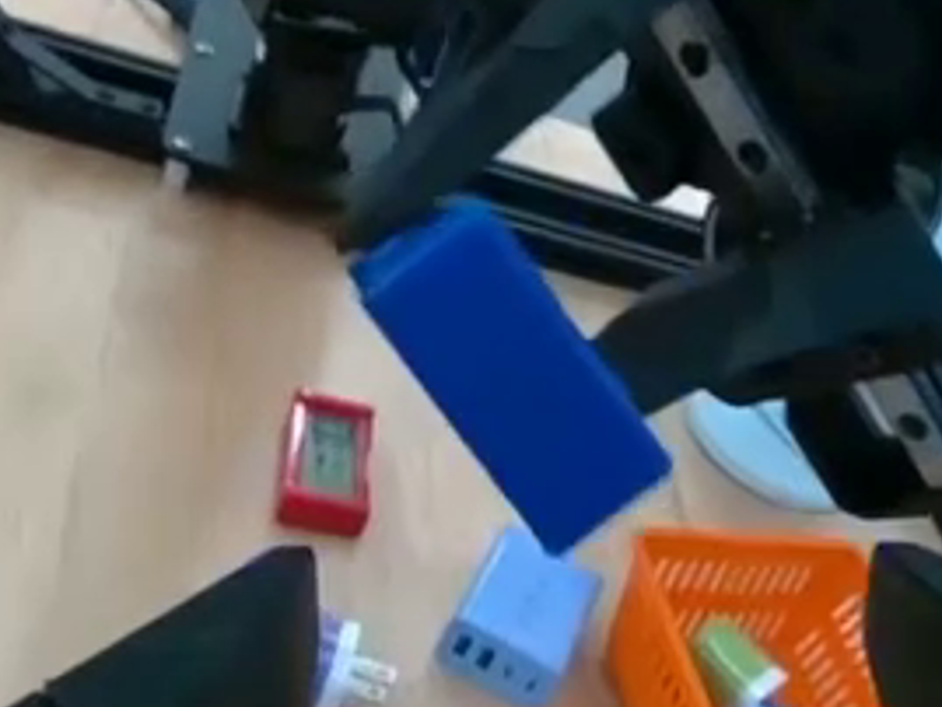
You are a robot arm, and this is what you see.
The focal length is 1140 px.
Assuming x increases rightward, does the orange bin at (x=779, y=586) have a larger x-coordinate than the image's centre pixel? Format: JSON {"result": "yes"}
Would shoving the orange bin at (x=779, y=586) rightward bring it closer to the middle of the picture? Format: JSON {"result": "no"}
